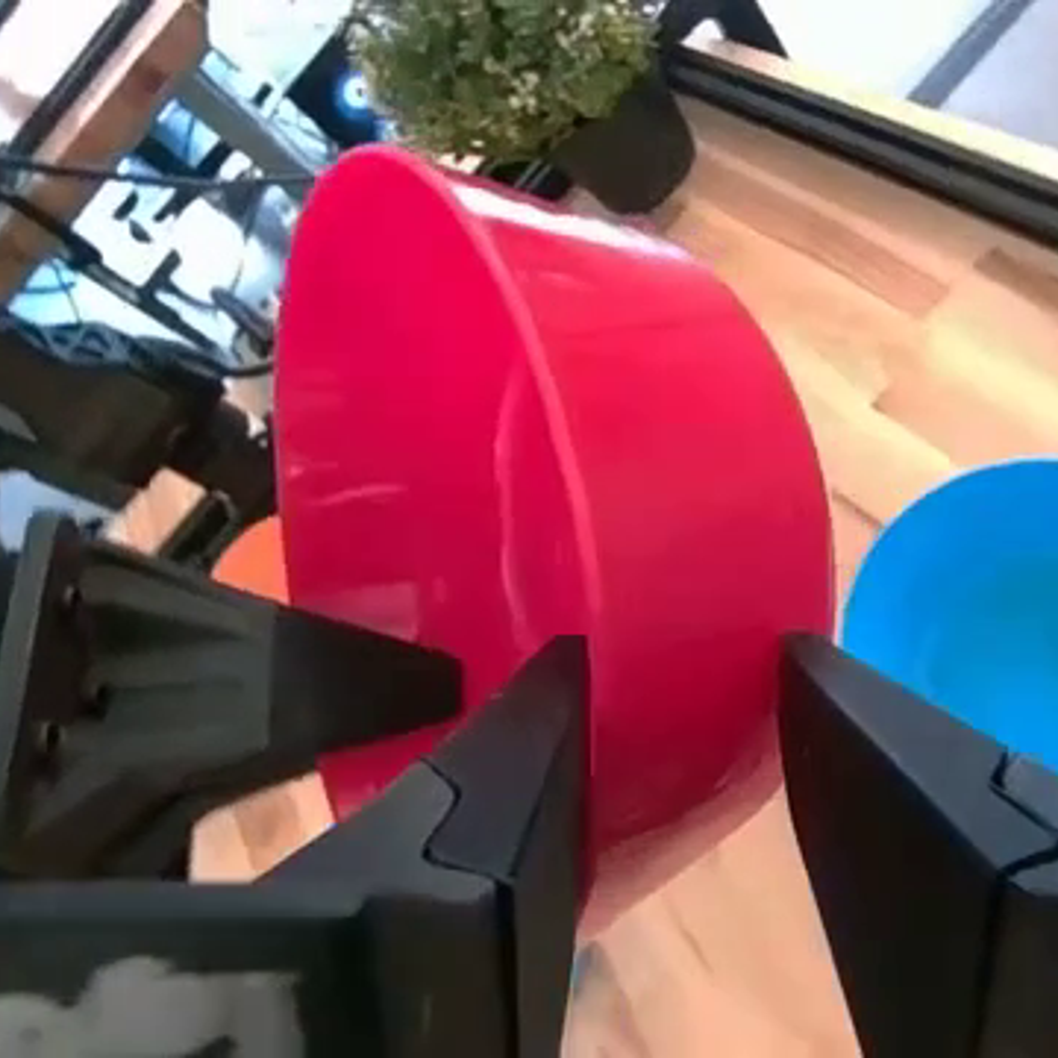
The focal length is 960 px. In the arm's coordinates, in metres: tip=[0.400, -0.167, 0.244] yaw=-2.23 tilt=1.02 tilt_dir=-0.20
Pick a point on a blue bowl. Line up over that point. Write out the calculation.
Blue bowl: at (1041, 598)
Spot straight below the gripper: (708, 690)
Error right in the image ≈ -0.006 m (as if seen from straight overhead; perspective puts the point's pixel right of the landing spot)
Error up in the image ≈ 0.108 m
Image right, in the arm's axes = (cos(yaw), sin(yaw)) = (cos(-2.23), sin(-2.23)) = (-0.612, -0.790)
Image up, in the arm's axes = (-sin(yaw), cos(yaw)) = (0.790, -0.612)
Move = error right * image right + error up * image up = -0.006 * (-0.612, -0.790) + 0.108 * (0.790, -0.612) = (0.089, -0.061) m
Goal = tip + move = (0.400, -0.167) + (0.089, -0.061) = (0.489, -0.228) m
Distance to move = sqrt(0.089^2 + (-0.061)^2) = 0.108 m
Lined up before the move (within 0.02 m)? 0.108 >= 0.02, so no
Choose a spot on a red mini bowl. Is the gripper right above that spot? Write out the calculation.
Red mini bowl: at (565, 365)
Spot straight below the gripper: (708, 690)
Error right in the image ≈ 0.002 m
Error up in the image ≈ 0.025 m
Image right, in the arm's axes = (cos(yaw), sin(yaw)) = (cos(-2.23), sin(-2.23)) = (-0.612, -0.790)
Image up, in the arm's axes = (-sin(yaw), cos(yaw)) = (0.790, -0.612)
Move = error right * image right + error up * image up = 0.002 * (-0.612, -0.790) + 0.025 * (0.790, -0.612) = (0.019, -0.017) m
Goal = tip + move = (0.400, -0.167) + (0.019, -0.017) = (0.419, -0.184) m
Distance to move = sqrt(0.019^2 + (-0.017)^2) = 0.025 m
Lined up (within 0.02 m)? 0.025 >= 0.02, so no
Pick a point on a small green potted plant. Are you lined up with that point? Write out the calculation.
Small green potted plant: at (506, 77)
Spot straight below the gripper: (708, 690)
Error right in the image ≈ -0.147 m
Error up in the image ≈ 0.345 m
Image right, in the arm's axes = (cos(yaw), sin(yaw)) = (cos(-2.23), sin(-2.23)) = (-0.612, -0.790)
Image up, in the arm's axes = (-sin(yaw), cos(yaw)) = (0.790, -0.612)
Move = error right * image right + error up * image up = -0.147 * (-0.612, -0.790) + 0.345 * (0.790, -0.612) = (0.363, -0.095) m
Goal = tip + move = (0.400, -0.167) + (0.363, -0.095) = (0.763, -0.262) m
Distance to move = sqrt(0.363^2 + (-0.095)^2) = 0.375 m
Lined up (within 0.02 m)? 0.375 >= 0.02, so no
